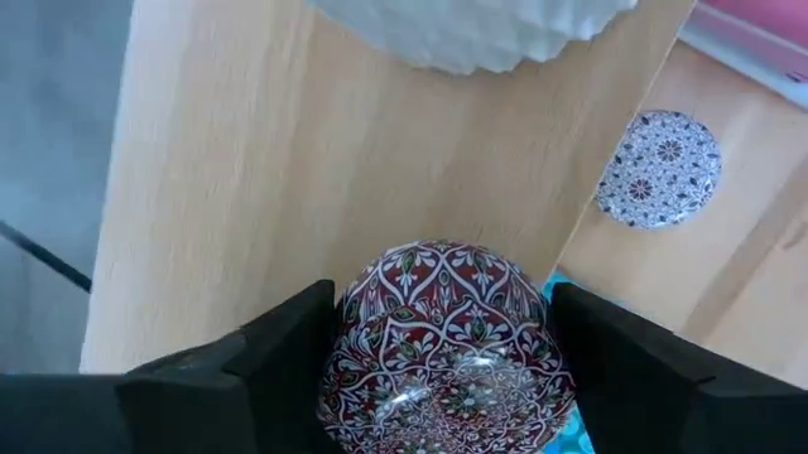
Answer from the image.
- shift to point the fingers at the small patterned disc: Right: 0.128 m, up: 0.011 m.
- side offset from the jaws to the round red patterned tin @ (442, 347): Left: 0.003 m.
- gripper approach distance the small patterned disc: 0.125 m.
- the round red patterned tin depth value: 0.080 m.
